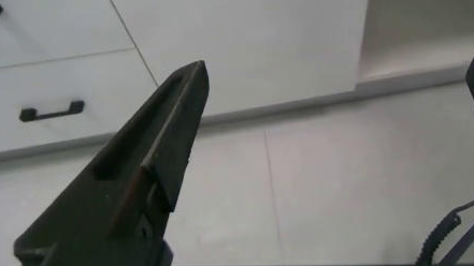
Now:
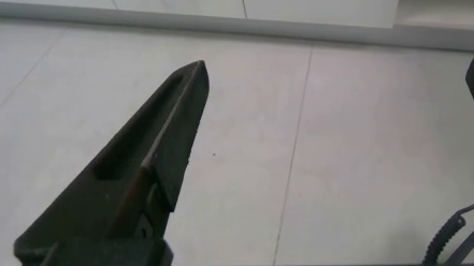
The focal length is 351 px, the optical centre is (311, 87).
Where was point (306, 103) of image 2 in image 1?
[280, 206]
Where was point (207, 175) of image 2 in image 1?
out of view
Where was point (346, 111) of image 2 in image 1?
[329, 201]
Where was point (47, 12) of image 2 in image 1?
out of view
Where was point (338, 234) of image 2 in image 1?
out of view
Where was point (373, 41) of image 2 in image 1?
[330, 100]
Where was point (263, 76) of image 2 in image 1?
[216, 184]
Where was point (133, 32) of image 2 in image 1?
[18, 169]
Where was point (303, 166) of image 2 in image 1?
out of view
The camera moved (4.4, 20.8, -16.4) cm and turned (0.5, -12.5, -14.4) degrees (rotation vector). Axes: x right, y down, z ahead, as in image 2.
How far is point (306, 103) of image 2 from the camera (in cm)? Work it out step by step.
Same point in image 1: (280, 206)
Lens distortion: small
With the camera's turn undone = (280, 206) rotated by (-0.5, 12.5, 14.4) degrees = (327, 207)
Disparity in y = 207 - 103 = 104 px
Pixels from centre = 207 - 87 = 120 px
Depth = (focal length × move down - pixels from centre × move ahead) / disparity = (351 × 20.8 - 120 × (-16.4)) / 104 = (7300.8 - (-1968)) / 104 = 9268.8 / 104 = 89.1 cm
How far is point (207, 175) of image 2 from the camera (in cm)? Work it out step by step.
Same point in image 1: out of view, so can't triangulate
Depth by eye ≈ 76.1 cm
